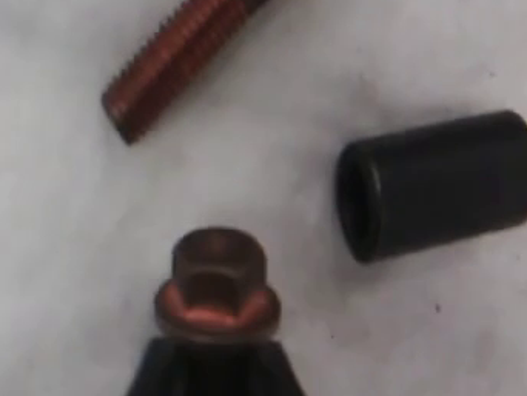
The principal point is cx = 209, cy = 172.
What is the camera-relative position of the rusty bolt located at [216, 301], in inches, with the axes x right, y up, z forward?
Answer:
(0.0, -0.7, 3.9)
